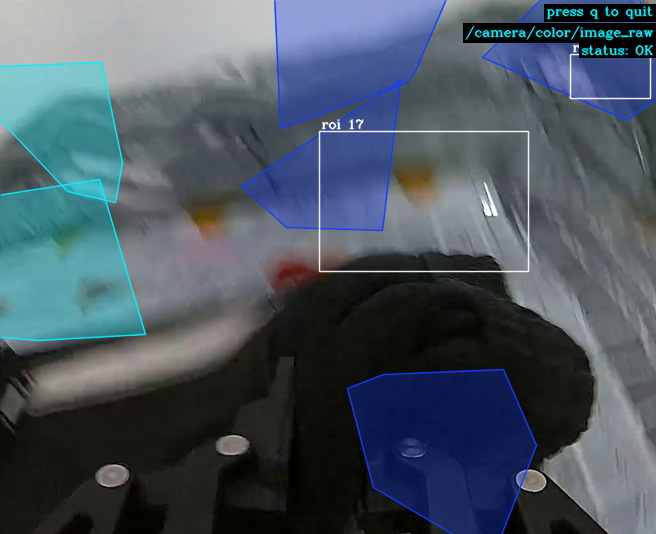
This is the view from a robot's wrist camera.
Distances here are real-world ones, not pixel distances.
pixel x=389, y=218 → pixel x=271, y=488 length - 35.7 centimeters
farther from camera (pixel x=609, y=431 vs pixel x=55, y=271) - pixel x=55, y=271
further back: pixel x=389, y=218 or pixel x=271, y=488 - pixel x=389, y=218
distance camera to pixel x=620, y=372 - 18.5 centimeters
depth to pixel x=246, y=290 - 36.1 centimeters
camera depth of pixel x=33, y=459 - 20.1 centimeters
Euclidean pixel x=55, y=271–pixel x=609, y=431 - 61.0 centimeters
